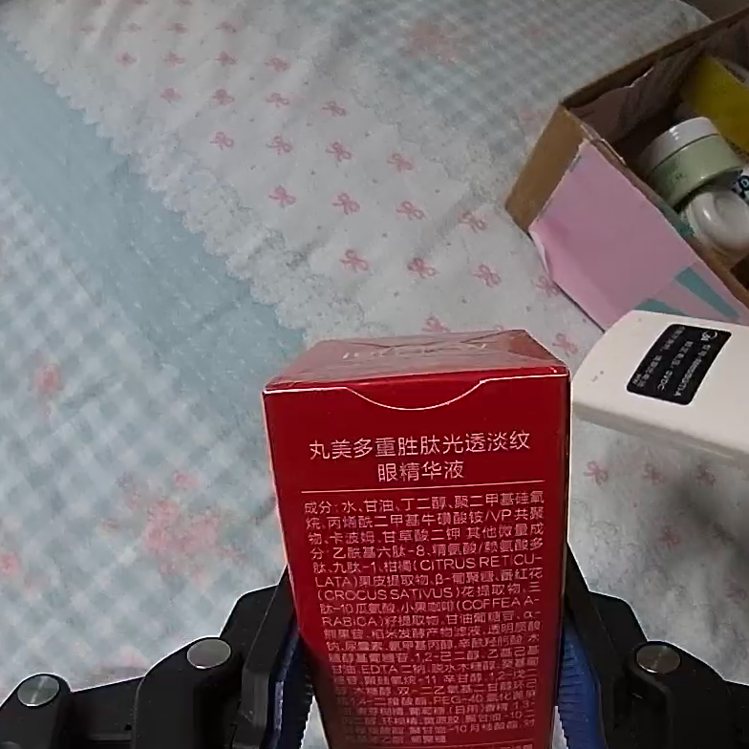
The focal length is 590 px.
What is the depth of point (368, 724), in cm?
8.9
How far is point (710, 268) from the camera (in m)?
0.252
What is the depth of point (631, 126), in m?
0.362
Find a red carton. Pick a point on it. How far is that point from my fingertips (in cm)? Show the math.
Where the fingertips would meet: pixel (434, 557), depth ≈ 13.1 cm
Red carton: pixel (417, 578), depth ≈ 8.3 cm
Ahead = object depth - fingertip depth = 8.3 - 13.1 = -4.8 cm
Right of the fingertips ≈ -0.2 cm
Down from the fingertips ≈ -0.9 cm
Total distance = sqrt(ahead^2 + right^2 + down^2) = sqrt((-4.8)^2 + (-0.2)^2 + (-0.9)^2) = 4.9 cm
